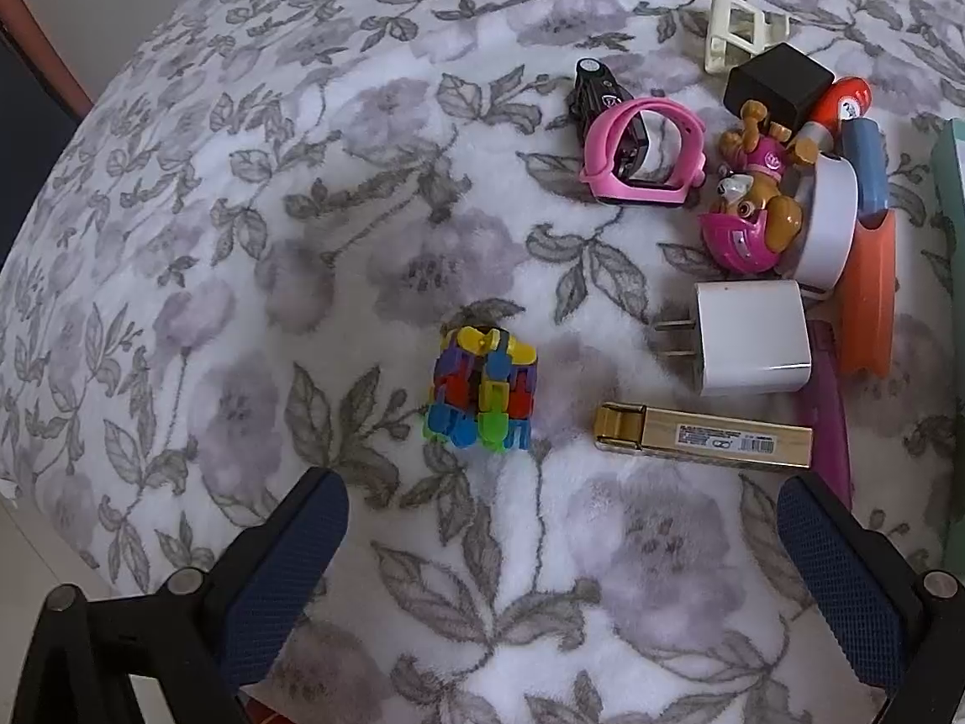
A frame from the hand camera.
Input: I want to know how far the multicoloured block toy is from the camera. Report lengths in inches. Format: JSON
Output: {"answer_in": 7}
Input: Is the breadth of the multicoloured block toy smaller than 3.2 inches? Format: JSON
Output: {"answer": true}
Input: What's the z-distance of the pink watch located at <607, 131> from the camera, in inches? Format: JSON
Output: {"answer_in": 8}
Input: Please report the distance between the lens and the white charger located at <751, 344>. Report lengths in inches. Format: JSON
Output: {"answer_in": 7}
